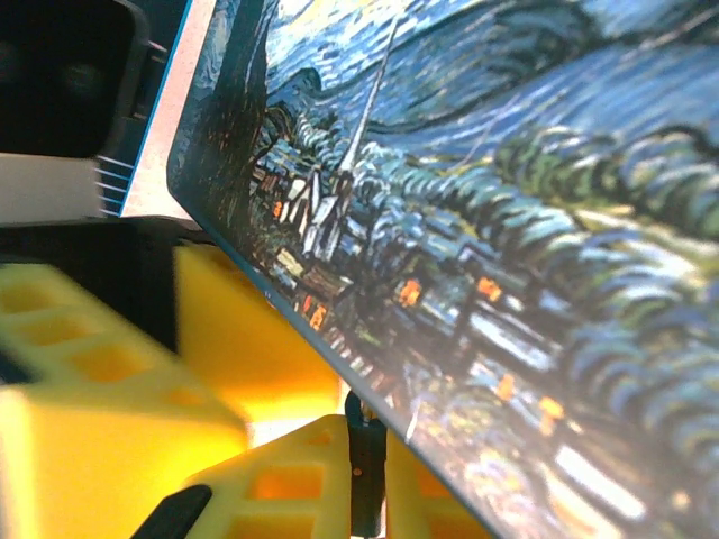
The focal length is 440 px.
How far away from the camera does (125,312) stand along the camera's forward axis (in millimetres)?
137

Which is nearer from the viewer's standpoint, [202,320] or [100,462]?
[100,462]

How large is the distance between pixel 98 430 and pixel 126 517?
1.6 centimetres

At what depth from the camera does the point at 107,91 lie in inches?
4.56

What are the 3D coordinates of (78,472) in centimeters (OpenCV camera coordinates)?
(-4.4, 3.1, 6.8)

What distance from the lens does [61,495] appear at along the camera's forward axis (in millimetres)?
68

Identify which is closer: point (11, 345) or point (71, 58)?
point (11, 345)

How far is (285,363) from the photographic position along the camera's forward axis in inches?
4.56

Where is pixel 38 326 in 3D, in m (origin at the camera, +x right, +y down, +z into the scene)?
(-0.059, 0.009, 0.079)

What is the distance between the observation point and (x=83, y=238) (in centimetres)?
12.1

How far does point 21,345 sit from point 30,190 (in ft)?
0.211

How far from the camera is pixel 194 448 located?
73 mm

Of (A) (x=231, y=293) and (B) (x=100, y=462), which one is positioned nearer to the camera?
(B) (x=100, y=462)

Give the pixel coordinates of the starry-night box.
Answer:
(528, 225)

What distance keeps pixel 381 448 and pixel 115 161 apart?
0.643 meters

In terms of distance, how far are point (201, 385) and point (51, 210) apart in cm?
8.3

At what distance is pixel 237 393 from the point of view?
124mm

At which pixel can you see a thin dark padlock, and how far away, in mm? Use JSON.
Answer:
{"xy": [366, 471], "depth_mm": 80}

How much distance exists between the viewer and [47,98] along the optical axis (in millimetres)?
105
